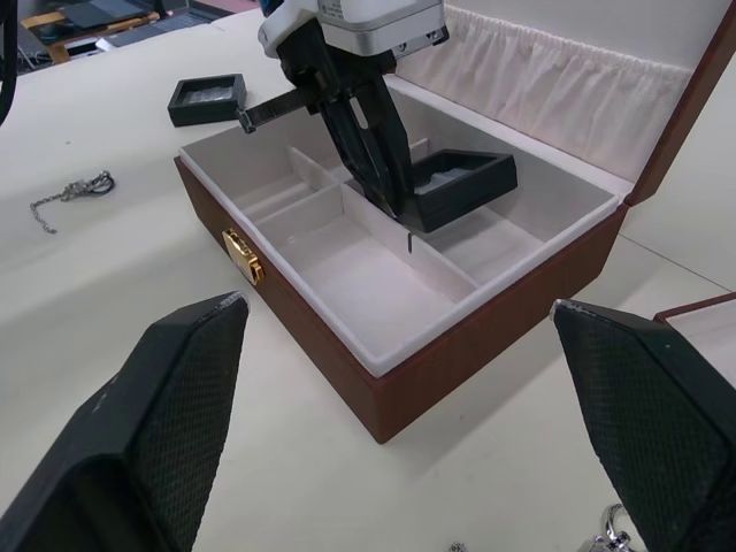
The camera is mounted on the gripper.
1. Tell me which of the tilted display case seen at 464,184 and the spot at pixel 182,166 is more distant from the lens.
the spot at pixel 182,166
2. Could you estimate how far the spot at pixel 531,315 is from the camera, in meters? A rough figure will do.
0.23 m
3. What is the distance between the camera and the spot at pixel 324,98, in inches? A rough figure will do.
10 in
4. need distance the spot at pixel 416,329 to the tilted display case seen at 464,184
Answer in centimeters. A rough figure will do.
9 cm
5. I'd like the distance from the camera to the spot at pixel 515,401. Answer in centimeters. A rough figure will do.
22 cm
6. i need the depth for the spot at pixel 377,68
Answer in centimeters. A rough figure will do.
23 cm
